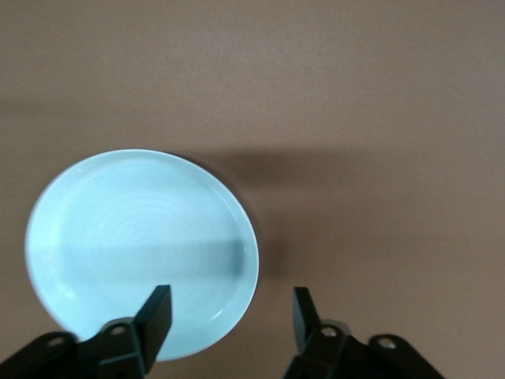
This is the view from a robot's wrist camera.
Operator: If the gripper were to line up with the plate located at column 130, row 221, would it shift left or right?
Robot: left
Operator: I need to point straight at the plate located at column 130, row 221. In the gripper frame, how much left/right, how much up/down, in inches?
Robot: 3.4 to the left, 1.0 up
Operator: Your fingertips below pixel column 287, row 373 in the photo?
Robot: no
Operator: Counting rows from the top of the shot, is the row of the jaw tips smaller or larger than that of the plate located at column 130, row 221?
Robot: larger
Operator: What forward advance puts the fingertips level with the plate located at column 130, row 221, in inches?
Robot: 3.2
